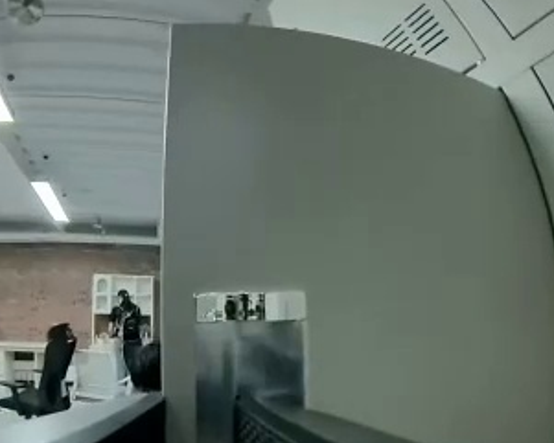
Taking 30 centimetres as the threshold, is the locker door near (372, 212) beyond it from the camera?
no
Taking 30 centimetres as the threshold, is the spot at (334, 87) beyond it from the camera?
no
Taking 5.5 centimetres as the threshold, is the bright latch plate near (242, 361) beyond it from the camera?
yes
